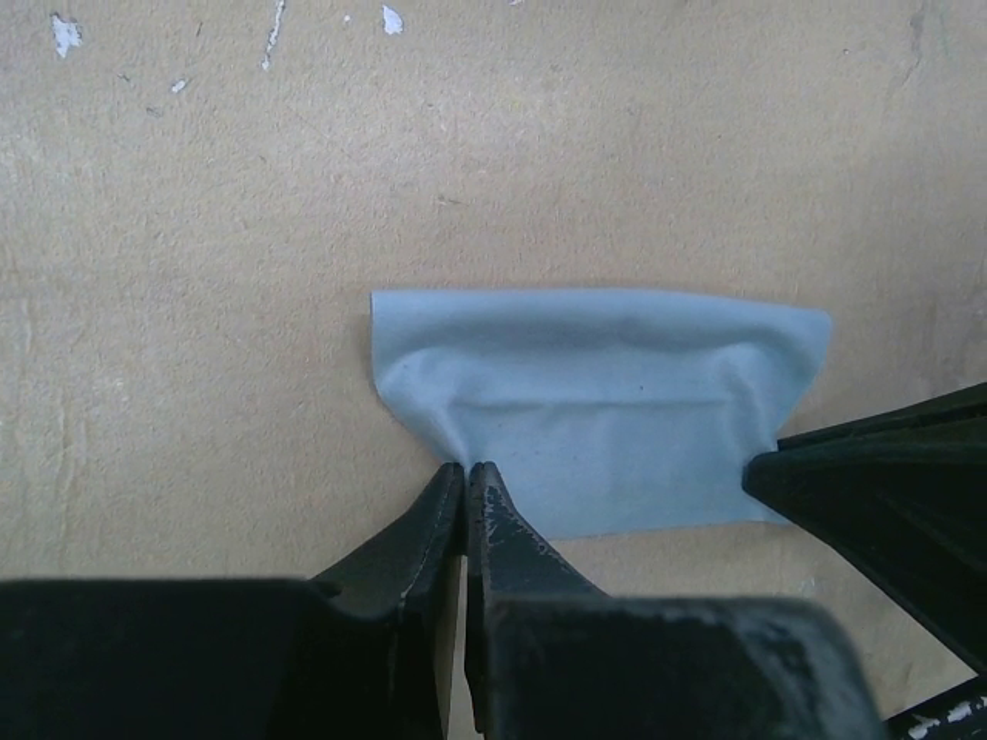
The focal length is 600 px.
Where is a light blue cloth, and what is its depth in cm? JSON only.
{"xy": [622, 407], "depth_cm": 16.7}
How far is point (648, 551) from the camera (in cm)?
17.1
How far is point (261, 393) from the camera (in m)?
0.139
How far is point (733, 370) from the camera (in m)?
0.177
